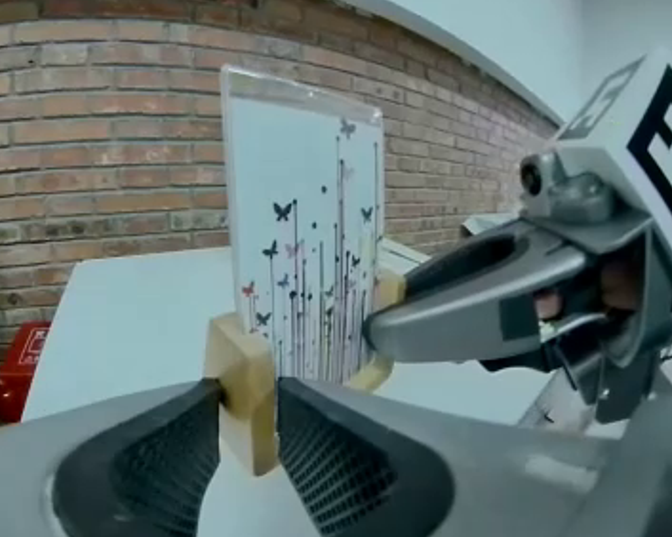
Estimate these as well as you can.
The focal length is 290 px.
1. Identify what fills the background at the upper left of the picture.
It is a brick wall.
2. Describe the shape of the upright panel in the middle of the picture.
It is a flat, upright rectangle with slightly rounded corners.
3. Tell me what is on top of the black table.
The table is white, not black; a butterfly-patterned panel stands on it.
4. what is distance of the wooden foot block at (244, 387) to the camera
10.3 cm
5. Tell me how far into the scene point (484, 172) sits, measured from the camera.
144.7 cm
